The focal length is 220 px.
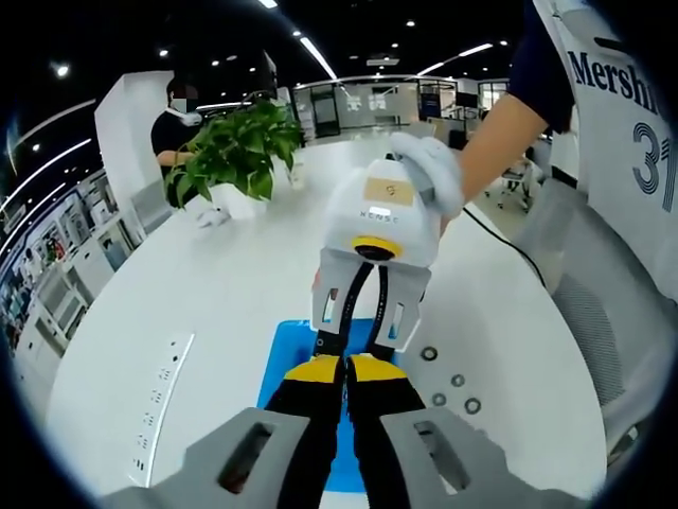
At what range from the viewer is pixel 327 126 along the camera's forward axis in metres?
5.66

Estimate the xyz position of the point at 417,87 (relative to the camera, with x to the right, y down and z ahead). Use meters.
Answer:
(2.060, -4.713, 4.688)

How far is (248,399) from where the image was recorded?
206 millimetres

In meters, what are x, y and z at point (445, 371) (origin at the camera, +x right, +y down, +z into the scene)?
(0.113, 0.128, 0.209)

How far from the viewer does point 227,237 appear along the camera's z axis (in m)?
0.54

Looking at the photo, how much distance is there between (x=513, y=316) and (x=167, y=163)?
4.894ft

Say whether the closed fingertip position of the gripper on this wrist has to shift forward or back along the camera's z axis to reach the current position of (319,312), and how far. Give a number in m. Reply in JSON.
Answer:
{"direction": "forward", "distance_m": 0.052}

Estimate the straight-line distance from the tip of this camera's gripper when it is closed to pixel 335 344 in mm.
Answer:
48

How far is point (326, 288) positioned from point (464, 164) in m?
0.20

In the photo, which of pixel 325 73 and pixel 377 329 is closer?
pixel 377 329

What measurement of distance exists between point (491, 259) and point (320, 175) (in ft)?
2.31

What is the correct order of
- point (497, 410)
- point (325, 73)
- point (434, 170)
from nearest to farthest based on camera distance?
point (434, 170) < point (497, 410) < point (325, 73)

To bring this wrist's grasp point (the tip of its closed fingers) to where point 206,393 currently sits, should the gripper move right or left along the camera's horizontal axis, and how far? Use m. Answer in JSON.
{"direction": "left", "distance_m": 0.179}

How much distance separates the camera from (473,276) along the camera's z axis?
1.042 ft

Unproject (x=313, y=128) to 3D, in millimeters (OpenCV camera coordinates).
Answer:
(-891, -3704, 5706)

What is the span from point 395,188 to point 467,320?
23.2cm

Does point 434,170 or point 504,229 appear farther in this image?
point 504,229

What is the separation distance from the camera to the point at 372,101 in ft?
16.87

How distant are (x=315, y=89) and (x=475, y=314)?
6764 mm

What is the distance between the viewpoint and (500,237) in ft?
1.27

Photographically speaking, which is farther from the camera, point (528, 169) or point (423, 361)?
point (528, 169)

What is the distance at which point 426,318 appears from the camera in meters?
0.27

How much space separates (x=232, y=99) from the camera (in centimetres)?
391.7

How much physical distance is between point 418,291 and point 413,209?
0.07 meters

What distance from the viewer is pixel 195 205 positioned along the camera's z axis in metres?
0.87

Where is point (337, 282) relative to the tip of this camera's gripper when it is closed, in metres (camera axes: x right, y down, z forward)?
(-0.008, -0.039, 0.055)

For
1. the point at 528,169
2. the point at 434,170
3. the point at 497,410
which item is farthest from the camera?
the point at 528,169
